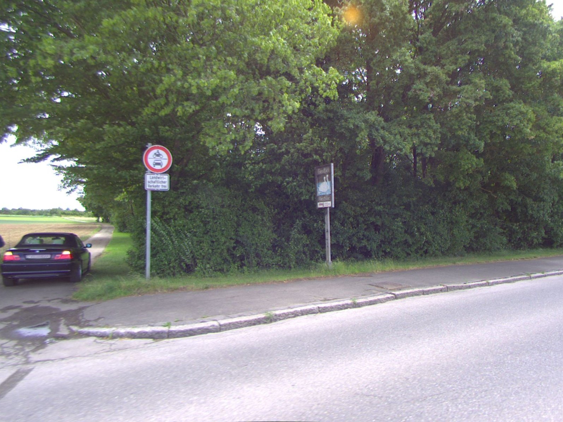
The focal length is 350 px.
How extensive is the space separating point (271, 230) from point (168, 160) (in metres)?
5.42

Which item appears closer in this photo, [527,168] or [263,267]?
[263,267]

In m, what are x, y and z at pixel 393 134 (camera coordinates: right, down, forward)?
(3.28, -2.13, 10.15)

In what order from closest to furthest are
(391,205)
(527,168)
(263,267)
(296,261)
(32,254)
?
(32,254) → (263,267) → (296,261) → (391,205) → (527,168)

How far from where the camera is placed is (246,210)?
1134 cm

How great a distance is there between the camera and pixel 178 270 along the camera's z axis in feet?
33.1

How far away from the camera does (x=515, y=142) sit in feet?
39.3

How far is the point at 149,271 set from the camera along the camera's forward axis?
979 centimetres

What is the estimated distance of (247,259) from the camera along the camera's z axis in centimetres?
1132

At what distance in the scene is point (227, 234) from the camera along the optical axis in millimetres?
10860

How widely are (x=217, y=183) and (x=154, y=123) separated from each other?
2565 millimetres

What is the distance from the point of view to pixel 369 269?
9.65 m

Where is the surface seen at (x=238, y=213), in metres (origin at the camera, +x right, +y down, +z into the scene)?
(-1.46, 0.07, 11.62)

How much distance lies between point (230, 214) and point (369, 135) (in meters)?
4.77

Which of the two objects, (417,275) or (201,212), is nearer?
(417,275)

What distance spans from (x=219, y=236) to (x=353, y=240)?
5315 mm

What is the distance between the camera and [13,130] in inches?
504

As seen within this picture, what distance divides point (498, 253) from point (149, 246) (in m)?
13.9

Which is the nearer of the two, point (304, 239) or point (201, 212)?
point (201, 212)

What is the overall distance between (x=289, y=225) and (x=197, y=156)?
5320 millimetres

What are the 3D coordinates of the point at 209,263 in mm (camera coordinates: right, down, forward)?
(-2202, 1549, 10577)

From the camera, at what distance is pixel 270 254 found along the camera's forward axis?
11811 mm

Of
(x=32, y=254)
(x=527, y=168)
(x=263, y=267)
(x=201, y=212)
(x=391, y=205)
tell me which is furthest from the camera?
(x=527, y=168)
